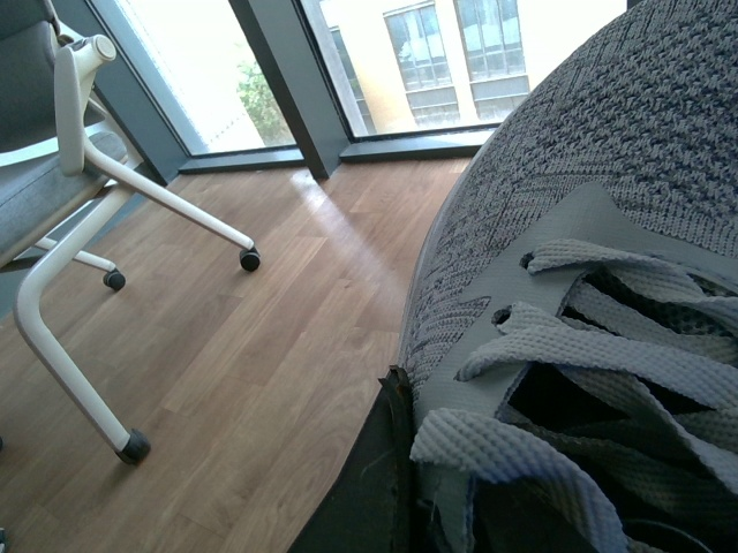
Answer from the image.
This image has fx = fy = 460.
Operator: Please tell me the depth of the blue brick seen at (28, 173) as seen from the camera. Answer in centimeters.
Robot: can't see any blue brick
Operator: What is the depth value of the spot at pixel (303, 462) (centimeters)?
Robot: 70.0 centimeters
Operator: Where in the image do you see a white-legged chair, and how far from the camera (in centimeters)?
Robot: (173, 206), 86.7 centimeters
